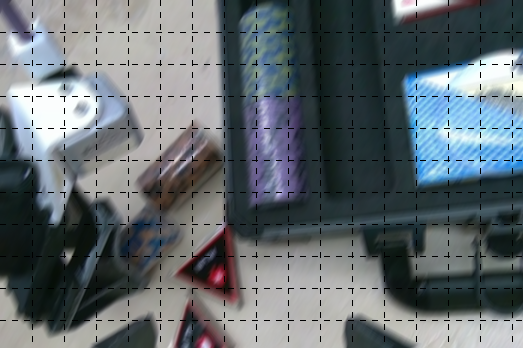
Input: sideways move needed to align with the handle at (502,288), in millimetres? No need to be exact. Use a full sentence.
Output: Compared with the fingertips, the handle at (502,288) sits off to the side by 148 millimeters to the right.
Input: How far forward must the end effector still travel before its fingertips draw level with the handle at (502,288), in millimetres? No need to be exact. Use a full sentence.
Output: Moving straight along its axis, the tool tip reaches the level of the handle at (502,288) after 61 millimeters.
